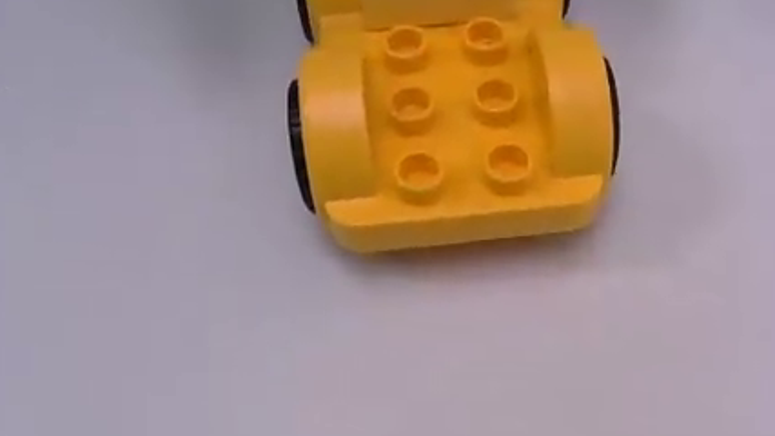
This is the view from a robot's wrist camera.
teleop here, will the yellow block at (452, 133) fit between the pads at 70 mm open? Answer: yes
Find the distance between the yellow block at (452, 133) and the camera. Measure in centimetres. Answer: roughly 13.4 cm
